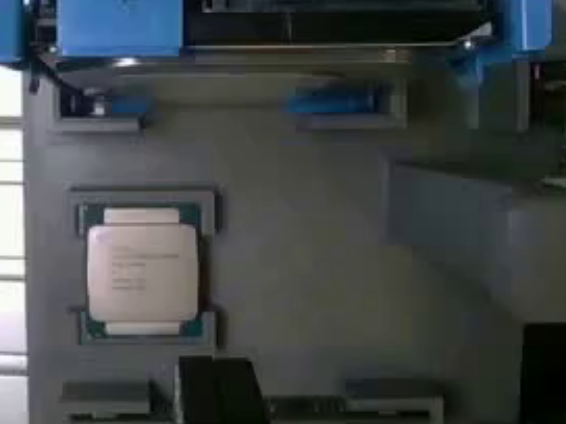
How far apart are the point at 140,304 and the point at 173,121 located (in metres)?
0.072

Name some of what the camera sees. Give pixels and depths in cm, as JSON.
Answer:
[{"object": "cpu", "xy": [140, 271], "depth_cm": 31.1}]

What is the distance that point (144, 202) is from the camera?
12.29 inches

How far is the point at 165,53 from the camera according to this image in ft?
0.541

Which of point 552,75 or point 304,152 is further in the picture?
point 304,152

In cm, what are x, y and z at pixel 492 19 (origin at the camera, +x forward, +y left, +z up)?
(18.2, -4.4, 4.1)

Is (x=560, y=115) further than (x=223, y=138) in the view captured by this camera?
No

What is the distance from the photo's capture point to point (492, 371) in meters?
0.347

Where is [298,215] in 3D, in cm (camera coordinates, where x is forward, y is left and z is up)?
(33.1, -0.5, -0.1)

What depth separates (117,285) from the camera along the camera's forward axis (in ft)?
1.017

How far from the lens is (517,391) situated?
0.349m

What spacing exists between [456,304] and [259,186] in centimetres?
9.2

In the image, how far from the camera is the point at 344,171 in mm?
331

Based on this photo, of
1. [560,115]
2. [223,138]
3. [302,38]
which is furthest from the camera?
[223,138]

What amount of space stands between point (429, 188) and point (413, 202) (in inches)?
0.84

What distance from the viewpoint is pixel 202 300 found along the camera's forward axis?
12.91 inches

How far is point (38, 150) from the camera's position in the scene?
1.027 ft

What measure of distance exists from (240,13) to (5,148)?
17.9 centimetres
